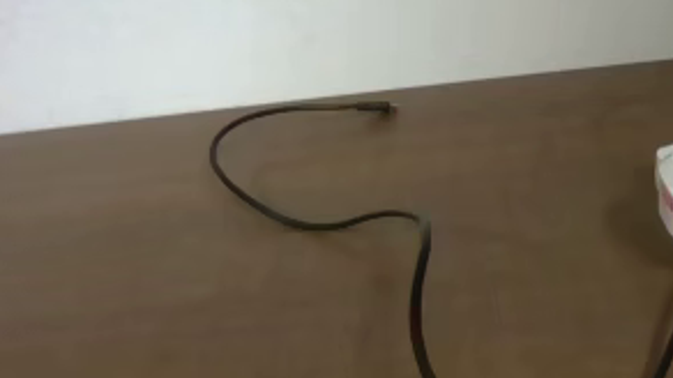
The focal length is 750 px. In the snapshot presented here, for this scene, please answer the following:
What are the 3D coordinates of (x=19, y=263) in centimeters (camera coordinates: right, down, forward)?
(-18.8, 4.5, 49.9)

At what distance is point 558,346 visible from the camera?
337 millimetres

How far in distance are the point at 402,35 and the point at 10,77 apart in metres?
0.318

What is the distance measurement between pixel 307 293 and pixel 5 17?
1.229 ft

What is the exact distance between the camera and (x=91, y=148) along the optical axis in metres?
0.630

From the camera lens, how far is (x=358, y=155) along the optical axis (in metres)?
0.537

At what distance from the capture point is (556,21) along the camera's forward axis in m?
0.583

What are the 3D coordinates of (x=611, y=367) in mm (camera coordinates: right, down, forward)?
(122, 80, 319)

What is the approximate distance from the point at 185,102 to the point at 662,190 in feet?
1.388

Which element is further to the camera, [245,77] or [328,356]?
[245,77]

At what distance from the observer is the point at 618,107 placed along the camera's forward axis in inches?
20.83

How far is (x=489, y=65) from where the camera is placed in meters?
0.608

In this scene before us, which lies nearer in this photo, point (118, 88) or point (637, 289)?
point (637, 289)

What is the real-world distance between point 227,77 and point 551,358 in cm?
39.5

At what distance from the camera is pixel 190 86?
64.7cm

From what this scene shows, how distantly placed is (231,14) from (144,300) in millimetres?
264

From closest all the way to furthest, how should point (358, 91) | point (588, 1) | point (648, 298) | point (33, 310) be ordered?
1. point (648, 298)
2. point (33, 310)
3. point (588, 1)
4. point (358, 91)

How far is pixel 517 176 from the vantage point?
475 mm

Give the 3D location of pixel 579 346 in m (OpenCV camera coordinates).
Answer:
(0.112, 0.073, 0.334)

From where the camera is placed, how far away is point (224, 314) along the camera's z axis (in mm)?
412

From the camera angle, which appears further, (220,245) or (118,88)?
(118,88)

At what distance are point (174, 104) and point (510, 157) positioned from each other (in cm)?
30.0

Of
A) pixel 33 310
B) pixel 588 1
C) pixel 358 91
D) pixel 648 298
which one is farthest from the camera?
pixel 358 91
